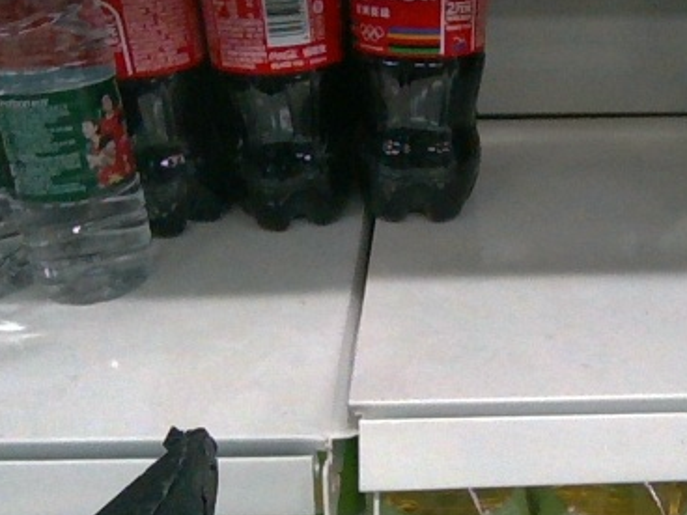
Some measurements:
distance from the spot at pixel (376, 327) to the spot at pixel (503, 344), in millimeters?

Approximately 61 millimeters.

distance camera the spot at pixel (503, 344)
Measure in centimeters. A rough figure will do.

Approximately 34 centimeters.

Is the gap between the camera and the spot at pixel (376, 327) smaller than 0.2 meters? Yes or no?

No.

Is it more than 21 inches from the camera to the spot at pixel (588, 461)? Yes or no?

No.

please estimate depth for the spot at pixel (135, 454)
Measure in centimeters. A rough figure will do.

Approximately 32 centimeters.

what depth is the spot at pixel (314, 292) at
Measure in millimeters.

Approximately 414 millimeters.

